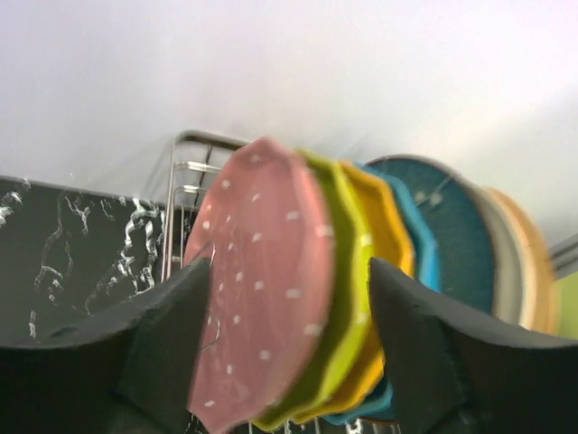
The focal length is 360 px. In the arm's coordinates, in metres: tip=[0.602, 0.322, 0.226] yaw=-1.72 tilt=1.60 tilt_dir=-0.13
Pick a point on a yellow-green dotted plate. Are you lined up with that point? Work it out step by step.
Yellow-green dotted plate: pixel (344, 336)
Going straight down, the gripper lands at: (229, 345)
Offset right in the image ≈ 0.048 m
Offset up in the image ≈ -0.007 m, ignoring height (the point only appears above the landing spot because of the viewpoint)
Image right, in the arm's axes = (cos(yaw), sin(yaw)) = (cos(-1.72), sin(-1.72)) = (-0.149, -0.989)
Image up, in the arm's axes = (-sin(yaw), cos(yaw)) = (0.989, -0.149)
Move = offset right × image right + offset up × image up = 0.048 × (-0.149, -0.989) + (-0.007) × (0.989, -0.149) = (-0.014, -0.046) m
New position = tip + move = (0.602, 0.322) + (-0.014, -0.046) = (0.588, 0.276) m
Length of the move = √((-0.014)² + (-0.046)²) = 0.048 m
Lined up (within 0.02 m)? 0.048 ≥ 0.02, so no
